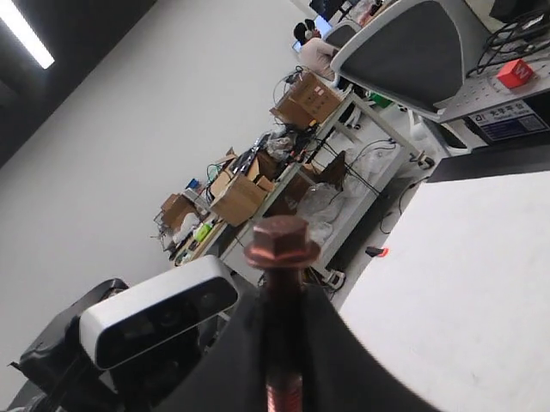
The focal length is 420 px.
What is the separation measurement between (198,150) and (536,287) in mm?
3260

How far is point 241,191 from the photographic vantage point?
7.287 ft

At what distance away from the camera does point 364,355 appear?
0.263 feet

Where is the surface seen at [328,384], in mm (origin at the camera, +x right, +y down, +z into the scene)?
(8, 33, 72)

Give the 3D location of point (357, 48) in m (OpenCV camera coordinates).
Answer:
(0.223, -0.394, 1.192)

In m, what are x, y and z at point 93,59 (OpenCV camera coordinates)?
(-1.532, -1.057, 3.488)

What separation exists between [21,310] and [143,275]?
90.7 cm

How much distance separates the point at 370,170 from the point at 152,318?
7.791 feet

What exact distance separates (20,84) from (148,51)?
1007 millimetres

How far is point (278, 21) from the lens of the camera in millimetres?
3774

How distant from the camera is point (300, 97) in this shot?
2.232 meters

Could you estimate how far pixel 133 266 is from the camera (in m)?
3.355

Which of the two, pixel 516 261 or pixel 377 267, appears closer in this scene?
pixel 516 261

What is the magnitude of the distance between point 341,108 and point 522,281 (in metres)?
1.827

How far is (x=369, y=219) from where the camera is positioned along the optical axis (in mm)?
2527

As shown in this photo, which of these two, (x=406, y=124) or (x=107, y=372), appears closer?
(x=107, y=372)

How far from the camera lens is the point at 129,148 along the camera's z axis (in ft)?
11.282

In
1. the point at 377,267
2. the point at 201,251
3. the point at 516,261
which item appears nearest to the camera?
the point at 516,261

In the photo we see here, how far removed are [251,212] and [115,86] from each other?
1.955m

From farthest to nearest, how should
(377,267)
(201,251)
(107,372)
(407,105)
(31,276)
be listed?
1. (31,276)
2. (201,251)
3. (407,105)
4. (377,267)
5. (107,372)

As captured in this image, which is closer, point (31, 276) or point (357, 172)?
point (357, 172)

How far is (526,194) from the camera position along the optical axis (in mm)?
552

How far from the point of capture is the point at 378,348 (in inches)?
22.67
